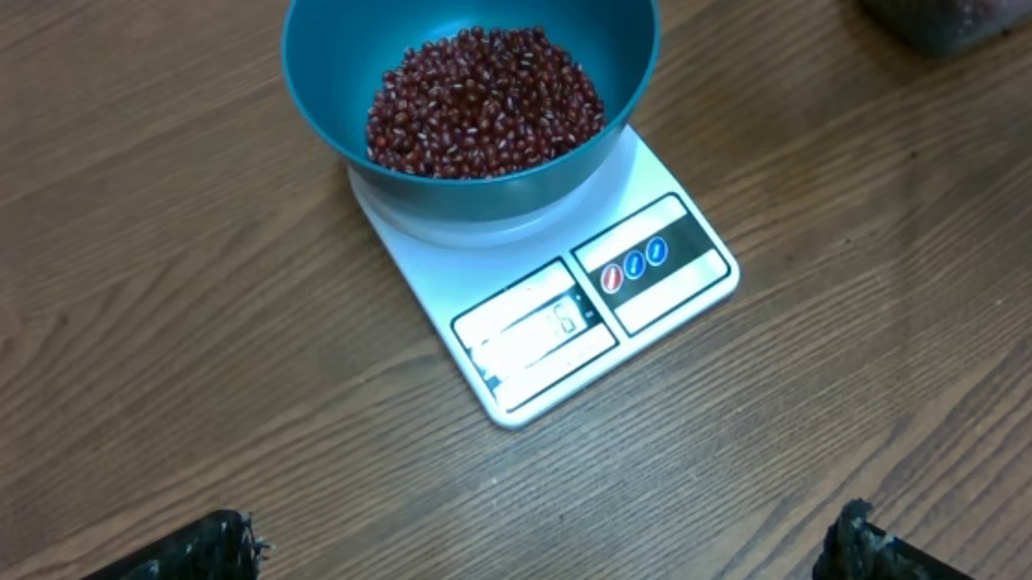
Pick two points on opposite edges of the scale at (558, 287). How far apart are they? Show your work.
True size ≈ 15.1 cm
Opposite edges: (423, 306), (658, 159)
Size in pixels = sqrt((658 - 423)^2 + (306 - 159)^2) = 277 px
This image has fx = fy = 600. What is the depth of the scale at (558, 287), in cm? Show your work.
Distance = focal length * true size / size in pixels = 600 * 15.1 / 277 = 32.7 cm
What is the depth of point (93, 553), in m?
0.29
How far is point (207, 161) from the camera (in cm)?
36.5
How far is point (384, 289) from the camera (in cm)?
33.3
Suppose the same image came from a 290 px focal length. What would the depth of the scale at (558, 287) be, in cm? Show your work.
Distance = focal length * true size / size in pixels = 290 * 15.1 / 277 = 15.8 cm
